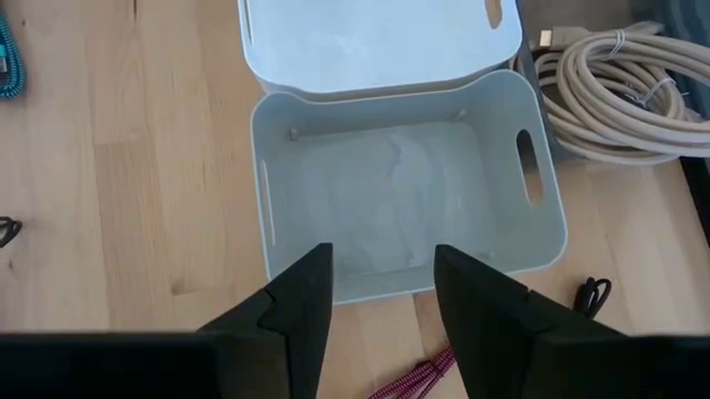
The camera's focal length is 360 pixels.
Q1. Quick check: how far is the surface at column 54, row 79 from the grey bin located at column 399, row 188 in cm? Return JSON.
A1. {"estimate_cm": 29.9}

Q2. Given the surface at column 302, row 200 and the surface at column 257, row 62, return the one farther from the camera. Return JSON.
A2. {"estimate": "surface at column 302, row 200"}

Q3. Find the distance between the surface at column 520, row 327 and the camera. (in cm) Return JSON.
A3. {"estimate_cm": 6.3}

